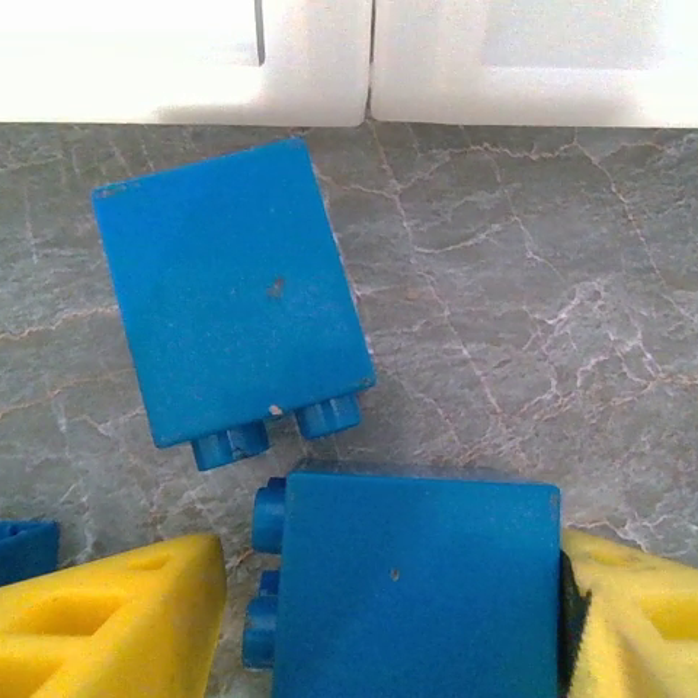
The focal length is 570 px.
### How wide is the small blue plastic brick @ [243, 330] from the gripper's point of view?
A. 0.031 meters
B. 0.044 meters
A.

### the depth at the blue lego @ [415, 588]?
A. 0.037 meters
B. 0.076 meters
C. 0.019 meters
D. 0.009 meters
B.

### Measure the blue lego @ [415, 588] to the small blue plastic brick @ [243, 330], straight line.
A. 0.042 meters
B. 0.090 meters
A.

